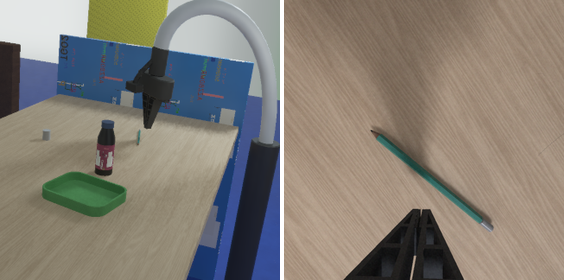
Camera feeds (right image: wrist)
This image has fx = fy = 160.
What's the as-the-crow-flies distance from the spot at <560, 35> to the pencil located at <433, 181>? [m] 0.185 meters
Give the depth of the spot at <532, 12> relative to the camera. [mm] 144 millimeters
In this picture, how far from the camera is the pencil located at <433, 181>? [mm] 145 millimeters
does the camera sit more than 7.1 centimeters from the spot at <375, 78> yes
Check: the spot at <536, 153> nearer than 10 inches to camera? yes
